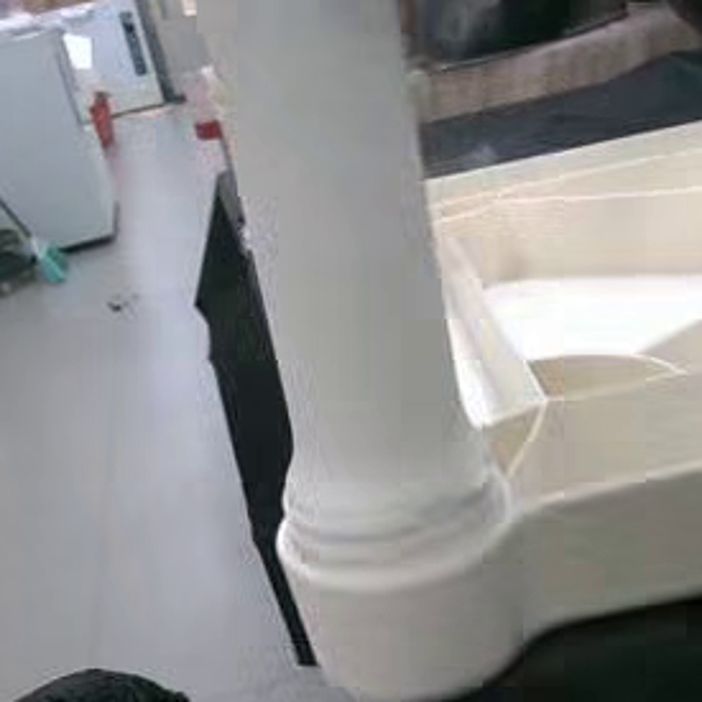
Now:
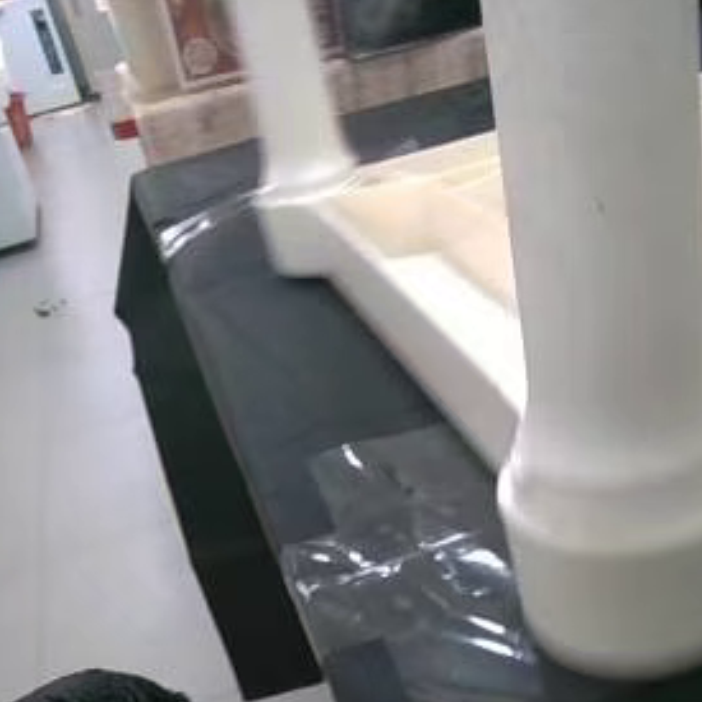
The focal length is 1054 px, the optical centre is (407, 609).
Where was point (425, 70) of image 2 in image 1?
[502, 81]
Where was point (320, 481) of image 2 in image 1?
hidden
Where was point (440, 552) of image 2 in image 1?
hidden
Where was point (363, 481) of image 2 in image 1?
hidden
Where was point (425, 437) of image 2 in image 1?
hidden
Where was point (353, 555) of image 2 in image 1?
hidden
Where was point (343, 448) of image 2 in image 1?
hidden
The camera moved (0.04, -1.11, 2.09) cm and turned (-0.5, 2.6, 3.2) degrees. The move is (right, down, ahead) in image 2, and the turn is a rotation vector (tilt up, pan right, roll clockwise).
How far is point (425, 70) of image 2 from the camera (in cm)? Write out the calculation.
In image 1: (502, 81)
Lens distortion: small
Corrected for the turn = (502, 81) rotated by (0.5, -2.6, -3.2) degrees = (424, 68)
Disparity in y = 68 - 70 = -2 px, too small to triangulate
Estimated depth ≈ 106.7 cm
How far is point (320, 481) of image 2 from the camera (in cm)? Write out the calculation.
In image 1: hidden, so can't triangulate
Estimated depth ≈ 31.5 cm
